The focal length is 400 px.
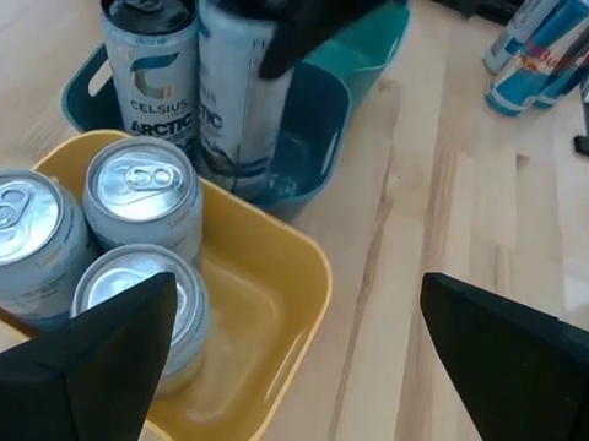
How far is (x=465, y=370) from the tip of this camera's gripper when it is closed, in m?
0.043

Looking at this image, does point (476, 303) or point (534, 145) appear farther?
point (534, 145)

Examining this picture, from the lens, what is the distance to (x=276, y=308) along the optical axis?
1.021 ft

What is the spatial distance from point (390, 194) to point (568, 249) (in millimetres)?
187

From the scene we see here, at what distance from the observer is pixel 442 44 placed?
1.760 feet

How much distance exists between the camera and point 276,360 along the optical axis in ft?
0.931

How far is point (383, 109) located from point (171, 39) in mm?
288

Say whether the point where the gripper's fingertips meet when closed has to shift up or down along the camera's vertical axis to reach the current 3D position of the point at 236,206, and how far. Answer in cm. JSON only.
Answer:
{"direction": "up", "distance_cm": 2.9}

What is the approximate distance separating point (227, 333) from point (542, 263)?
0.307 m

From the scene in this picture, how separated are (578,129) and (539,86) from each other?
0.102 meters

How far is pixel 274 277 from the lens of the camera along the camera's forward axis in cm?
30.0

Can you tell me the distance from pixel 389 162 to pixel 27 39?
39.7cm

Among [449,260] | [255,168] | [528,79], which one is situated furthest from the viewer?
[528,79]

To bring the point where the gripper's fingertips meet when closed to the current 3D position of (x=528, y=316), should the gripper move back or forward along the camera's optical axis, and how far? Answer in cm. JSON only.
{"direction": "back", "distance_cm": 3.0}

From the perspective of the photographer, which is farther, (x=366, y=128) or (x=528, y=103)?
(x=528, y=103)

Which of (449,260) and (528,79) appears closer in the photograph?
(449,260)

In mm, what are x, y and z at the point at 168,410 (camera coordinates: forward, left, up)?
(261, 85, -129)

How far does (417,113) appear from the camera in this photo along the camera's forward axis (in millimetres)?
462

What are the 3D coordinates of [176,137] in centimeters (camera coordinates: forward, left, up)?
(28.4, 8.6, 6.0)

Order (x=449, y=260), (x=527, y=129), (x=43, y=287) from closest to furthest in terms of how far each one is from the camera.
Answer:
(x=43, y=287), (x=449, y=260), (x=527, y=129)

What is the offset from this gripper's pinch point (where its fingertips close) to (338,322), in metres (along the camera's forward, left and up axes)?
(0.210, -0.031, -0.062)

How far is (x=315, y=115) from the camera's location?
0.370m

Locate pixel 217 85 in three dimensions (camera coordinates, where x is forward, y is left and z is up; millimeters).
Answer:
(230, 45, 79)

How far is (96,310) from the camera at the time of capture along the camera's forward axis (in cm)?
7.9

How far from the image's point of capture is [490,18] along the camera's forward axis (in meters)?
0.591

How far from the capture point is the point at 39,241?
0.590ft

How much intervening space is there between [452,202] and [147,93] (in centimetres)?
30.4
